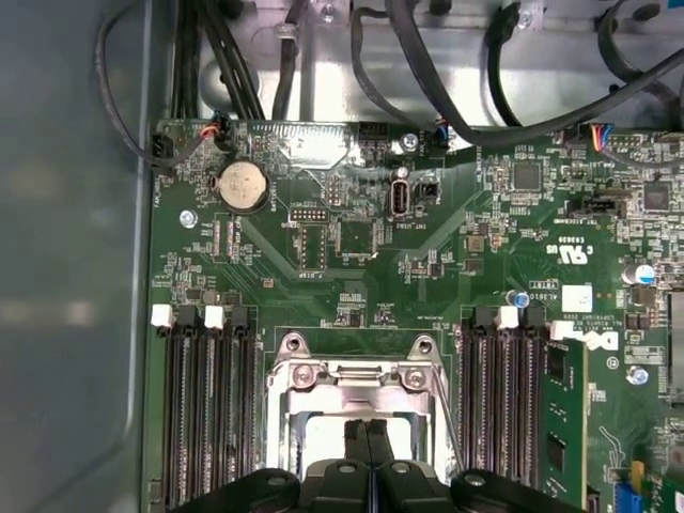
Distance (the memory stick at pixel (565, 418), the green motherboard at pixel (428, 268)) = 0.078 m
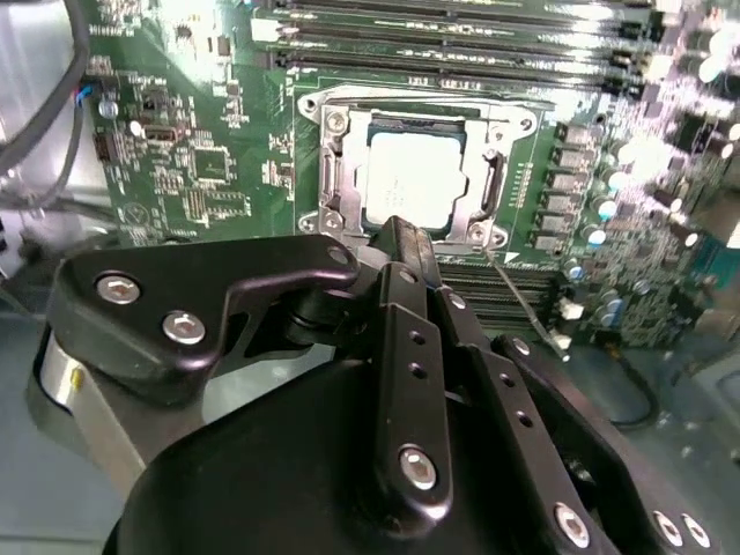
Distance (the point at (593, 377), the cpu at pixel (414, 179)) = 0.144 m
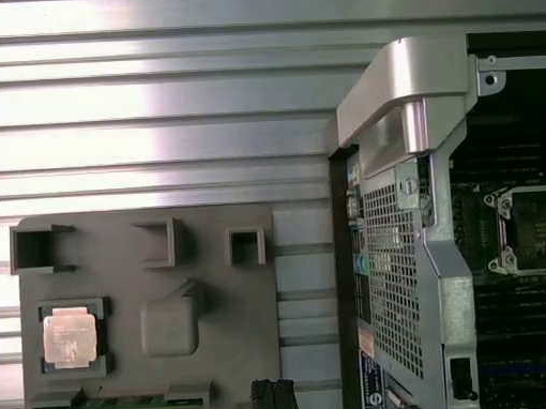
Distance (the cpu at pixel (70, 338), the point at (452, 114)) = 0.317 m
